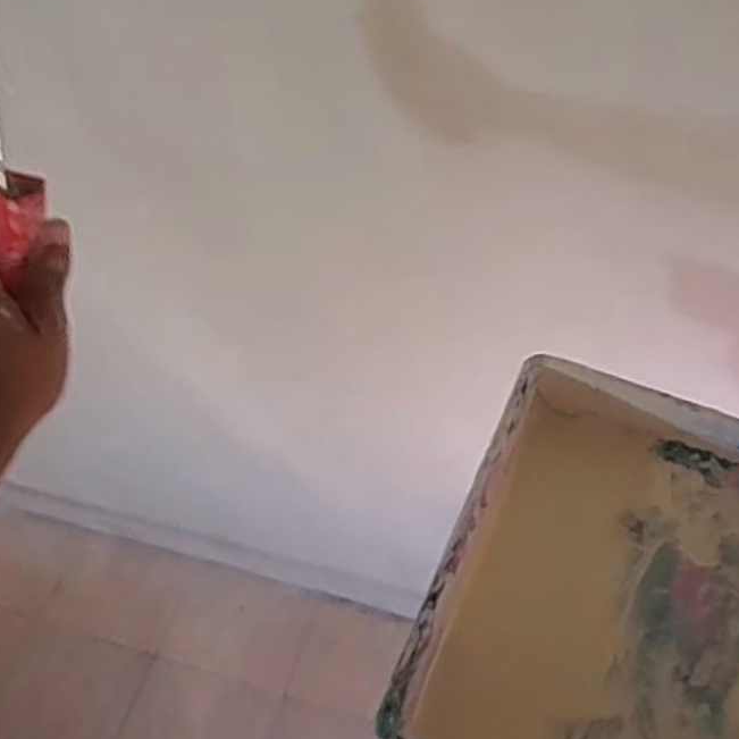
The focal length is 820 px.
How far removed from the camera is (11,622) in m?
2.371

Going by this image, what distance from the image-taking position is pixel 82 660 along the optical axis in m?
2.334

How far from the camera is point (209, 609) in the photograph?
2.355 m

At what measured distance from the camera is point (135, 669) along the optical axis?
7.594 ft

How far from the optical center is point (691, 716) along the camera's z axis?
0.513 m

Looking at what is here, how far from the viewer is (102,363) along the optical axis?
214.1 cm

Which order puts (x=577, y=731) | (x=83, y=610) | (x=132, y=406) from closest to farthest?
(x=577, y=731)
(x=132, y=406)
(x=83, y=610)

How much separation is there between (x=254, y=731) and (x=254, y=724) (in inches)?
0.59

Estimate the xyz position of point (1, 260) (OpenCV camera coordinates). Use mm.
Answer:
(-186, -60, 468)

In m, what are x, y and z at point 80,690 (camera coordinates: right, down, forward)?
(-0.676, 0.771, 2.291)

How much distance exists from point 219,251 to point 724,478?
0.812 meters

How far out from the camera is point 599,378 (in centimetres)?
59.8

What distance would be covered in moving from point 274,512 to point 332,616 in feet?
1.025

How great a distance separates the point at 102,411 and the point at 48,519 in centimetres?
42.4

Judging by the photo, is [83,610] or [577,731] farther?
[83,610]

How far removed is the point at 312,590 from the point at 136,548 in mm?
486

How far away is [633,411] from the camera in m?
0.602

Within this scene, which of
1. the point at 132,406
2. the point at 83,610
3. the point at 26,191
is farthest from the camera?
the point at 83,610

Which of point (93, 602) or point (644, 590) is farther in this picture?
point (93, 602)

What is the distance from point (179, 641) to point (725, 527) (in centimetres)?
198.5

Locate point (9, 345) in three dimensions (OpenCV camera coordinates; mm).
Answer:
(-179, -16, 466)

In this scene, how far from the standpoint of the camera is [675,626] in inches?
21.38
